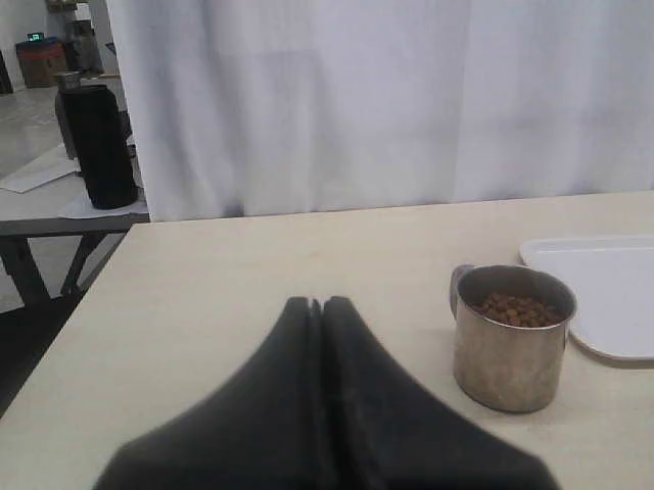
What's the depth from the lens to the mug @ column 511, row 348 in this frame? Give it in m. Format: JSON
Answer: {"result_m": 0.338}
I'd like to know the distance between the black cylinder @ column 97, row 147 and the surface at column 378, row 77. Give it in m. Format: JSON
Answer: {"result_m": 0.424}
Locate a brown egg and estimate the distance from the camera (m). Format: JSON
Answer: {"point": null, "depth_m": null}
